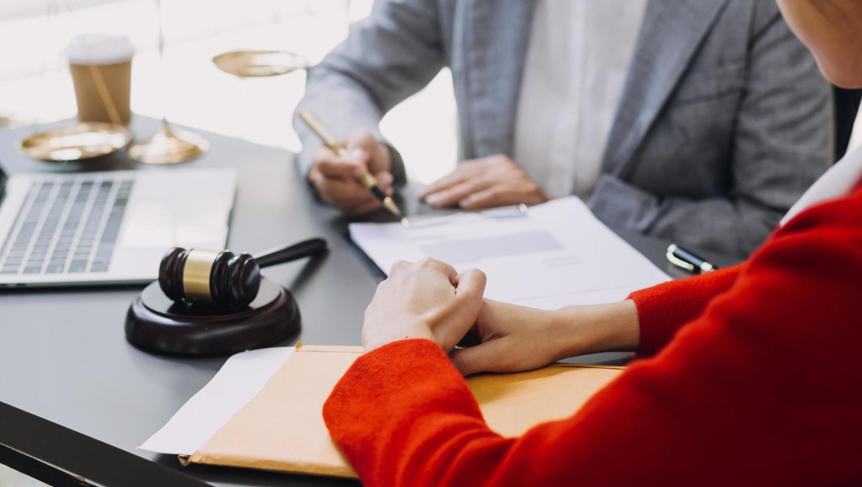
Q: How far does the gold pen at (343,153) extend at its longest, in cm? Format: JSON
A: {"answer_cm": 13.0}
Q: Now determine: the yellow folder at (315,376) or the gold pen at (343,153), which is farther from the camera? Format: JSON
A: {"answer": "gold pen"}
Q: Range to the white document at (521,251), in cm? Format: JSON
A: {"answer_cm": 90.9}
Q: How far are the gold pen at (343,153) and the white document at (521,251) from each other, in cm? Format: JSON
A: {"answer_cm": 20.5}
